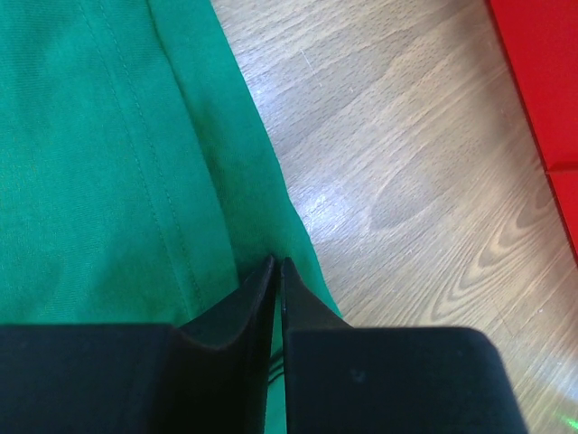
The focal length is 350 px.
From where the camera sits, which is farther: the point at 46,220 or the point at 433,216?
the point at 433,216

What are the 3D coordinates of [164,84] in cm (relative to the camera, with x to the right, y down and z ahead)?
(-4.5, -4.9, 12.6)

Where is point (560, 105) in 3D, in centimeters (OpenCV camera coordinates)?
(15.4, -6.6, 19.9)

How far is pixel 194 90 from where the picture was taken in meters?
0.13

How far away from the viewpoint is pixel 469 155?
0.20m

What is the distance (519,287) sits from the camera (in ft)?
0.76

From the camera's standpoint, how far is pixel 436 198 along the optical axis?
19.3 centimetres

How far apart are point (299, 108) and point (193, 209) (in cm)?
6.4

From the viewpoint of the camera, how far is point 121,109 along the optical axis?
0.12m

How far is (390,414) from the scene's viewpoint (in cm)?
2.9

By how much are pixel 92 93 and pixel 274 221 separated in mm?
78

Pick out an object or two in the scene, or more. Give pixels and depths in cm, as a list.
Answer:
- green cloth [109,163]: 11.9 cm

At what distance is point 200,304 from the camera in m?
0.13

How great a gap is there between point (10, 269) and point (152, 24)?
0.308 ft

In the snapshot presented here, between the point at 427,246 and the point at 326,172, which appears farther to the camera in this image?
the point at 427,246

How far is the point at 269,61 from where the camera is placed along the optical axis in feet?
0.49

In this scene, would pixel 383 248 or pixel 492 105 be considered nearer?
pixel 383 248

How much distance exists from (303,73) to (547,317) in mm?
238
